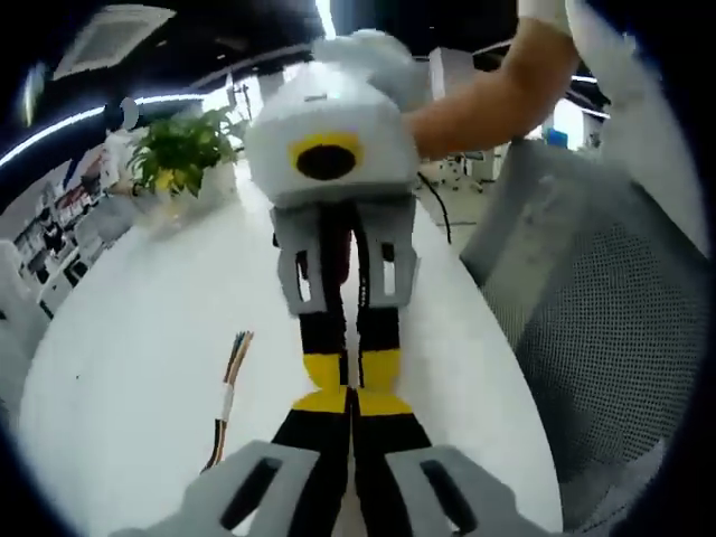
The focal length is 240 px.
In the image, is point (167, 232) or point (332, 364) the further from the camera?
point (167, 232)

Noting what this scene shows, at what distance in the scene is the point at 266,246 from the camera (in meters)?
0.392

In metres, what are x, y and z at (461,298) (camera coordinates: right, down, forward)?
(0.120, 0.024, 0.251)

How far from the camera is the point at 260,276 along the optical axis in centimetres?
31.4

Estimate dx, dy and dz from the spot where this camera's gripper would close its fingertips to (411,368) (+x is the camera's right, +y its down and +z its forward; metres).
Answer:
(0.048, 0.027, 0.060)

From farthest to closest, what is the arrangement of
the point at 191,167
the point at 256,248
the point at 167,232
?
the point at 167,232
the point at 191,167
the point at 256,248

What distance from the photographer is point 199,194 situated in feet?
1.629

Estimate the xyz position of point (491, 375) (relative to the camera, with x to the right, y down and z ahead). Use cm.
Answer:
(11.5, 8.4, 16.5)

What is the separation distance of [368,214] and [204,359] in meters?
0.215

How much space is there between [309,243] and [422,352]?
138mm

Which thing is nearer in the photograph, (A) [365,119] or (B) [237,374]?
(A) [365,119]

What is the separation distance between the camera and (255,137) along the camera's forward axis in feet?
0.235

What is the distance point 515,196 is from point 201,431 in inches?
15.10

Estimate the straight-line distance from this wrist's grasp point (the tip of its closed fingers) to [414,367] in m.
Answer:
0.084

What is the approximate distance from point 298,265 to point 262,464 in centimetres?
10.4

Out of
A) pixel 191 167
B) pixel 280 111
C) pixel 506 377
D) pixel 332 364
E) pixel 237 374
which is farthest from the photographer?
pixel 191 167

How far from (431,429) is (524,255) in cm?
19.8

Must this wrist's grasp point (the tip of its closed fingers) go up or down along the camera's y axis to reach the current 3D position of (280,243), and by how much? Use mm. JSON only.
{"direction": "up", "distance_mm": 70}

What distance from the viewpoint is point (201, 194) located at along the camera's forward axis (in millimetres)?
501

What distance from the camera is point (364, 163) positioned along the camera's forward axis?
8.6 centimetres

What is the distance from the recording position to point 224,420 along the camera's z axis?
14.4 centimetres

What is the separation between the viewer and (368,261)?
0.128 m

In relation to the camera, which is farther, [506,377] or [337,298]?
[506,377]

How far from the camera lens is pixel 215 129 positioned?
0.446m

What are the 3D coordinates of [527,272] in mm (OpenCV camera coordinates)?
(184, -5, 206)

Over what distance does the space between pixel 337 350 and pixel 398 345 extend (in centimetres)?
3.3

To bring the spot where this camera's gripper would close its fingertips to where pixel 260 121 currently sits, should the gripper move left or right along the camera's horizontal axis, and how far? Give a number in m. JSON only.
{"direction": "left", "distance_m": 0.033}
